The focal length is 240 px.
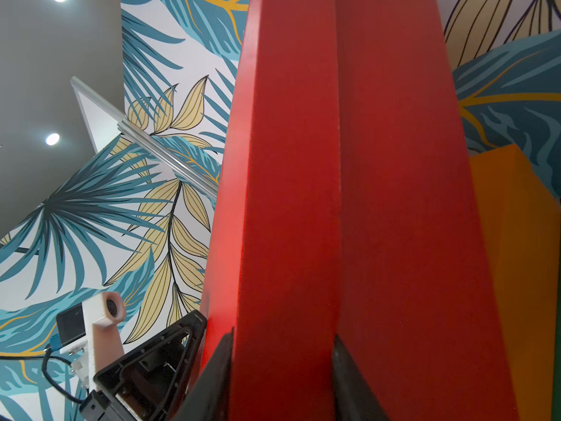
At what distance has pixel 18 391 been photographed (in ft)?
1.718

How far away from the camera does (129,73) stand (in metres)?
0.591

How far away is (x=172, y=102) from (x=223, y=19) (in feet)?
0.906

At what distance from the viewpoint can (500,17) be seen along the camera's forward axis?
0.268m

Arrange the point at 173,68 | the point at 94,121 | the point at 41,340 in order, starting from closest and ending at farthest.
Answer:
1. the point at 173,68
2. the point at 41,340
3. the point at 94,121

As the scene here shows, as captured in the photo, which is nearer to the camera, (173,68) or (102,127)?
(173,68)

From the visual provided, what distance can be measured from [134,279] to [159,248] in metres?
0.100

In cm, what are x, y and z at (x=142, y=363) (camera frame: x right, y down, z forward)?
(-11.5, 11.8, 20.2)

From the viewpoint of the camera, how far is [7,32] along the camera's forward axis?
145.0cm

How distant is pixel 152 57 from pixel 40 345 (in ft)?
2.165

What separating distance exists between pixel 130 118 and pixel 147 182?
7.28 inches

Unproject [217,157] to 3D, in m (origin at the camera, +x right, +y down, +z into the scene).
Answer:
(-0.183, -0.145, 0.706)

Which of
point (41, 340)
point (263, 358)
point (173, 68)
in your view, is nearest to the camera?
point (263, 358)

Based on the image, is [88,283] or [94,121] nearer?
[88,283]

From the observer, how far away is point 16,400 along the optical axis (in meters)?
0.519

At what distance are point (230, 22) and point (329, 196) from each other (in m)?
0.435

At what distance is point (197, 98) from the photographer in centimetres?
56.3

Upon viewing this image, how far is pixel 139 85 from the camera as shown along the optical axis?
23.94 inches

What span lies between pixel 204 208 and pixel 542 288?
783mm

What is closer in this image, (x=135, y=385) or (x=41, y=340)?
(x=135, y=385)

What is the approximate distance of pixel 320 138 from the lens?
97 millimetres

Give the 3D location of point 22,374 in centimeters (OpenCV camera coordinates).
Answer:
(-56.5, 33.5, 53.2)

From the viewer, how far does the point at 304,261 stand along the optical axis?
3.30 inches
